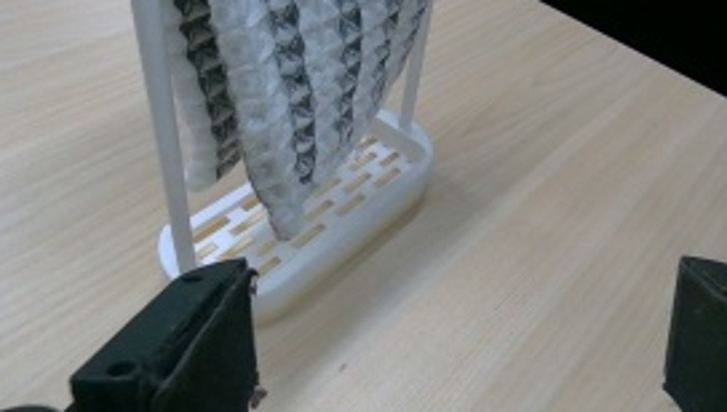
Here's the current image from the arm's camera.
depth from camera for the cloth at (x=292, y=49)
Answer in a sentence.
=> It's about 7.3 in away.
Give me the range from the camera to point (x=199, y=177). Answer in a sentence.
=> It's about 9.2 in away.
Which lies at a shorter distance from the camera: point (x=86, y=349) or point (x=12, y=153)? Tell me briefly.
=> Should be point (x=86, y=349).
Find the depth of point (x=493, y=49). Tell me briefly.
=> Close to 18.4 in.
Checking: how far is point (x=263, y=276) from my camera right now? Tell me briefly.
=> Somewhere near 10.7 in.
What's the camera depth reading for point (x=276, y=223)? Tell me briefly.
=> 8.0 in, roughly.
